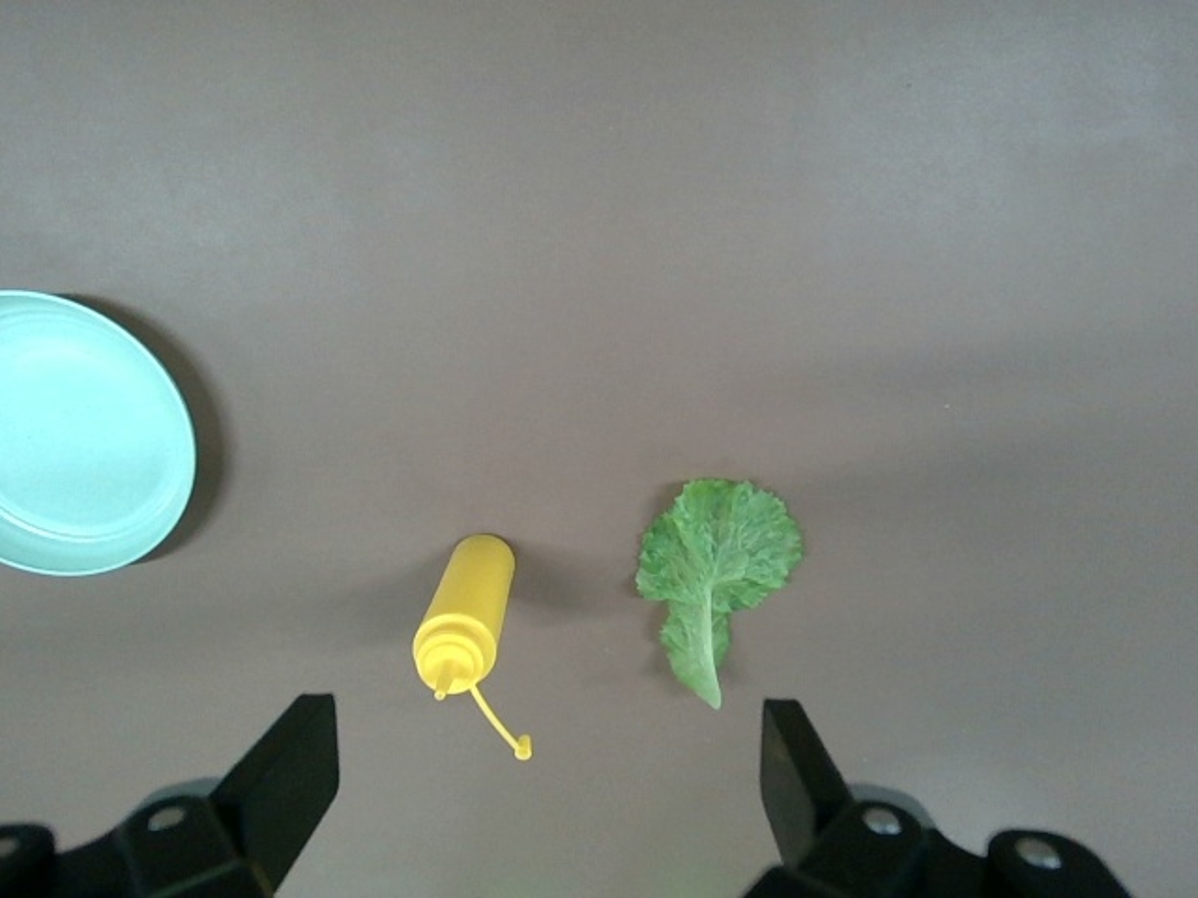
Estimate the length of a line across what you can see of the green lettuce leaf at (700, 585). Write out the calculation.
Real size ≈ 14.1 cm
Opposite edges: (666, 648), (755, 486)
Size in pixels = √((755 - 666)² + (648 - 486)²) = 185 px
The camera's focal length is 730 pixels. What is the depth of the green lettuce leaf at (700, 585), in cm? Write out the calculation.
Distance = focal length × real size / size in pixels = 730 × 14.1 / 185 = 55.6 cm
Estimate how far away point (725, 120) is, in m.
0.47
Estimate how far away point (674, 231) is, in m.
0.49
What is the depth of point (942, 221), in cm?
49.3
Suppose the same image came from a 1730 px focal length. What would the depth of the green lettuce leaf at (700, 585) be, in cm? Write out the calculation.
Distance = focal length × real size / size in pixels = 1730 × 14.1 / 185 = 131.9 cm
